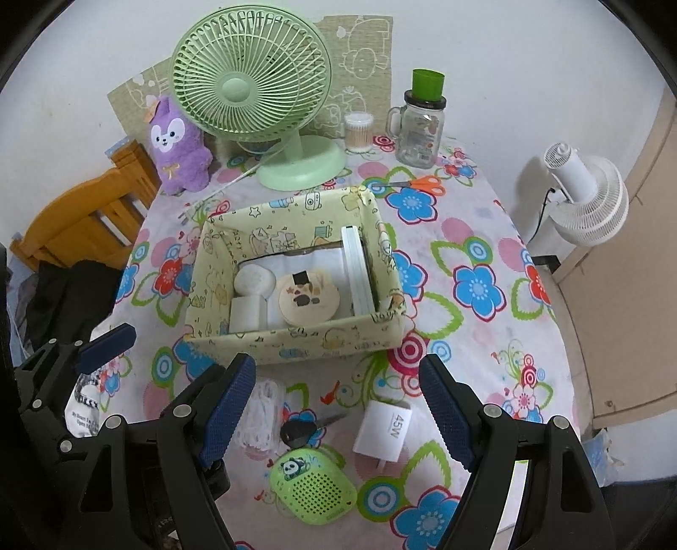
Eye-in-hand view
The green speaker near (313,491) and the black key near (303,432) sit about 68 millimetres from each other.
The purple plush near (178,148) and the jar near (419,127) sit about 440 millimetres from each other.
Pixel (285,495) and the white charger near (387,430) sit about 131 millimetres from each other.
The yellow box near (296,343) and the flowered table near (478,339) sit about 218 millimetres from each other.
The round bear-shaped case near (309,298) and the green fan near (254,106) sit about 249 millimetres from each other.
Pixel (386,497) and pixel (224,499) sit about 184 millimetres from each other.
